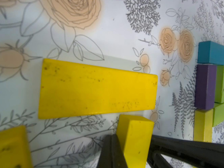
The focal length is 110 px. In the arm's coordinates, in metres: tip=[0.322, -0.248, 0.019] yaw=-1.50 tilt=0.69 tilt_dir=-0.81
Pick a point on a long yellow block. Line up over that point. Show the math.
Long yellow block: pixel (96, 88)
Where the gripper would land: (108, 138)
Gap right in the image: about -0.017 m
Gap up in the image: about 0.043 m
Image right, in the arm's axes = (cos(yaw), sin(yaw)) = (cos(-1.50), sin(-1.50)) = (0.071, -0.997)
Image up, in the arm's axes = (-sin(yaw), cos(yaw)) = (0.997, 0.071)
Move = gap right * image right + gap up * image up = -0.017 * (0.071, -0.997) + 0.043 * (0.997, 0.071) = (0.042, 0.020) m
New position = tip + move = (0.322, -0.248) + (0.042, 0.020) = (0.364, -0.228) m
Distance to move = sqrt(0.042^2 + 0.020^2) = 0.047 m
Already lined up (within 0.02 m)? 0.047 >= 0.02, so no
